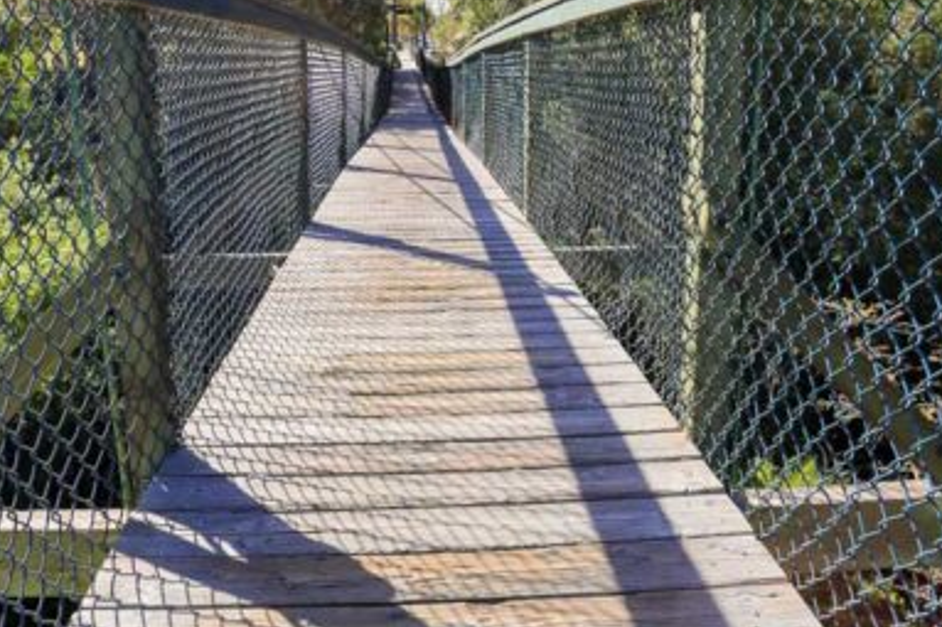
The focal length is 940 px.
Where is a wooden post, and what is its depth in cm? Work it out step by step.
Position in the image: (138, 252)
Edges: (129, 25), (138, 497)
Size in pixels = √((138 − 129)² + (497 − 25)²) = 472 px
Real size ≈ 91.1 cm
Depth = focal length × real size ÷ size in pixels = 940 × 91.1 ÷ 472 = 181.4 cm
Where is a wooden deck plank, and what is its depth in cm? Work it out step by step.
Position in the image: (436, 576)
Edges: (92, 586), (775, 566)
Size in pixels = √((775 − 92)² + (586 − 566)²) = 683 px
Real size ≈ 125.1 cm
Depth = focal length × real size ÷ size in pixels = 940 × 125.1 ÷ 683 = 172.2 cm
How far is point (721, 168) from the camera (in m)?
1.897
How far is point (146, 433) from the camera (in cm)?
185.7
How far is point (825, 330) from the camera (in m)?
1.778
